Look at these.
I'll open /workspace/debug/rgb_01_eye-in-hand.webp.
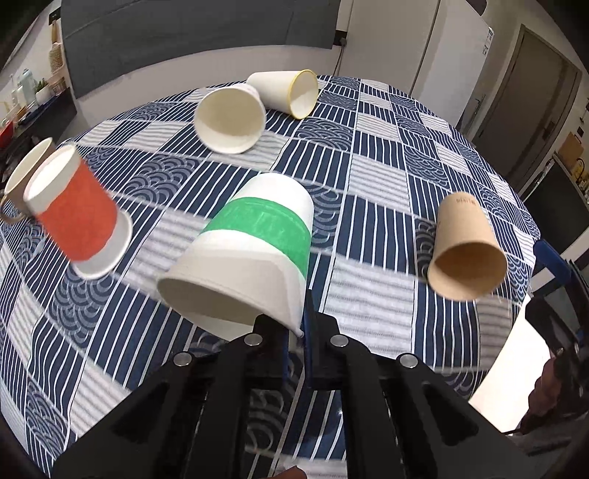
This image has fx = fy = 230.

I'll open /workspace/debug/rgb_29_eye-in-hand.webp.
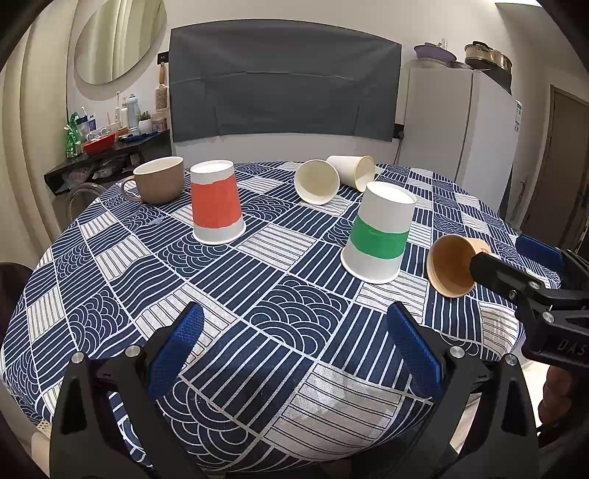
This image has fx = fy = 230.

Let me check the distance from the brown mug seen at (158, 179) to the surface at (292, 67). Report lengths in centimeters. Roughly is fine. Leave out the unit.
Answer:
89
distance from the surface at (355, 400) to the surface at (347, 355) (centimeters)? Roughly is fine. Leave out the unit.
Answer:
4
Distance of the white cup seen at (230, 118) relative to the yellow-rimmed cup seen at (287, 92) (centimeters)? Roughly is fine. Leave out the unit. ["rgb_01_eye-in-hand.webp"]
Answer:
9
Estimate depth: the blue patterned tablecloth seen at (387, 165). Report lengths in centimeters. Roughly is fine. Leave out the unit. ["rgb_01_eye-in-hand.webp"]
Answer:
25
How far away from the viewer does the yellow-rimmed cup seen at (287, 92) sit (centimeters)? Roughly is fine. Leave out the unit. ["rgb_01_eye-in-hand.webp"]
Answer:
24
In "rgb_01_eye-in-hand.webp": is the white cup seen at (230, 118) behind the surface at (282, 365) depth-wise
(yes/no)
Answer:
yes
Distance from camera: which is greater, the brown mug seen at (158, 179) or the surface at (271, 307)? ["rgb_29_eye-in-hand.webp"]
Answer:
brown mug seen at (158, 179)
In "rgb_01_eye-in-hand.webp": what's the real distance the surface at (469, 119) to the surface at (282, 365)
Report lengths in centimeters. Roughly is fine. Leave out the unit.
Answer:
279
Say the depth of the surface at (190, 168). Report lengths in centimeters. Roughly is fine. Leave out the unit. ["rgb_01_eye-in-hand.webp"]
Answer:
21
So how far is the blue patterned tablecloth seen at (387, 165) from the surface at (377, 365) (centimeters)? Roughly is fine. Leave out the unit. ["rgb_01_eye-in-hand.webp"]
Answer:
25
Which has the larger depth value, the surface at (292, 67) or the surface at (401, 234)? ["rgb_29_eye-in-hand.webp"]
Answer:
surface at (292, 67)
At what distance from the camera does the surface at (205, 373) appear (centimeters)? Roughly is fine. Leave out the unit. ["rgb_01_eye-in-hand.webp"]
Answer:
7
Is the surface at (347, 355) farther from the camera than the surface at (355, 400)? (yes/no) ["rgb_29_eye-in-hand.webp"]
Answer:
yes
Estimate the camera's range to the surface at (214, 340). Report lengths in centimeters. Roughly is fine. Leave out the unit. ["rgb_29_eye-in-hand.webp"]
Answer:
16
